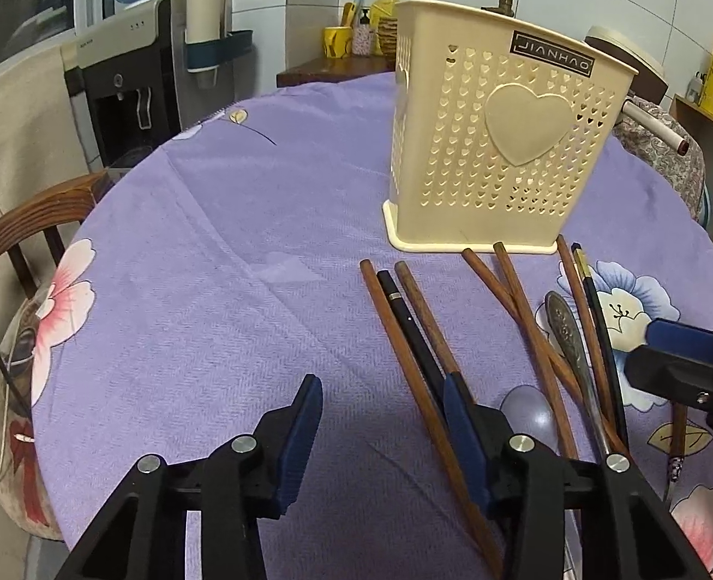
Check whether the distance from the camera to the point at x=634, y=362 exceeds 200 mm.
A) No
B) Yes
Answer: A) No
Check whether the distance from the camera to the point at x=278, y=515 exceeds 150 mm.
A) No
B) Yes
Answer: A) No
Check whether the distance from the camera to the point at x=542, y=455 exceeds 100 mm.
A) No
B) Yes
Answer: A) No
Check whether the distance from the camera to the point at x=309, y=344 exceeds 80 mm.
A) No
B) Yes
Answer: B) Yes
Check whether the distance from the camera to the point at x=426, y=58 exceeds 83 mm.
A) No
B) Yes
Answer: B) Yes
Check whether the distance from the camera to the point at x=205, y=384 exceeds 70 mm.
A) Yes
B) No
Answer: A) Yes
